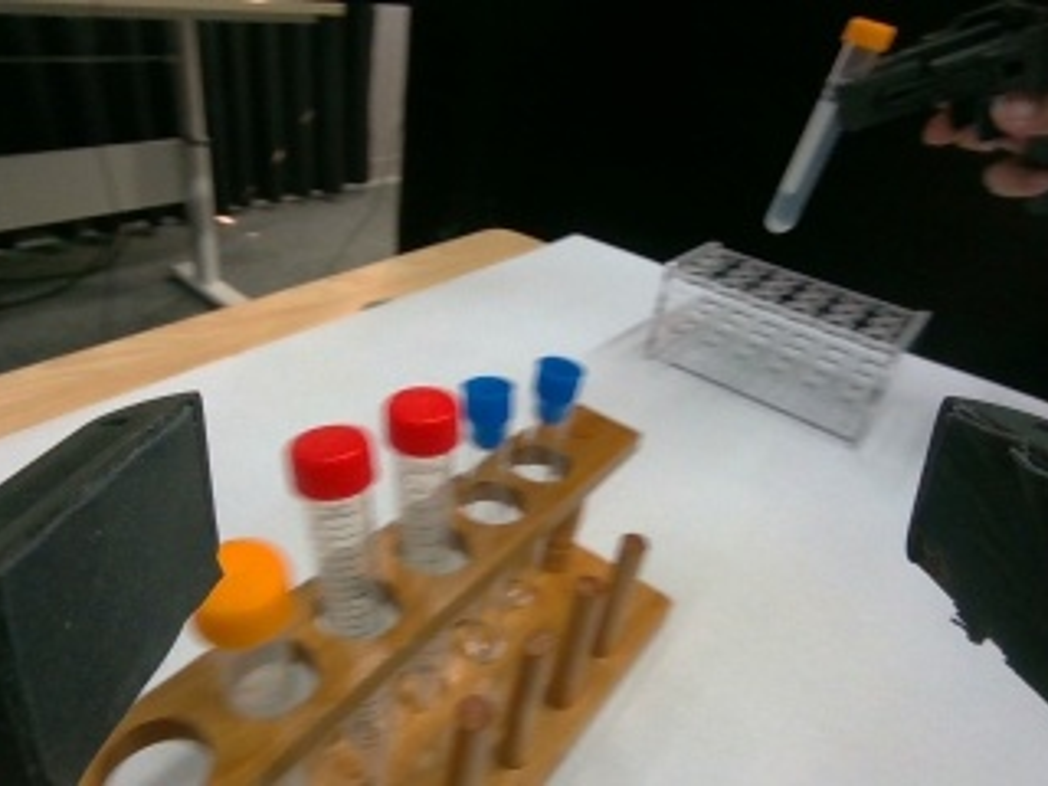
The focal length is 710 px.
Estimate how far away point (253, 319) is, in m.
0.545
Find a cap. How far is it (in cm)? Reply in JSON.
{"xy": [247, 610], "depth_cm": 15.2}
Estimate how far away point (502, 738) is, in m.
0.224
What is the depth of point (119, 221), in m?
2.106
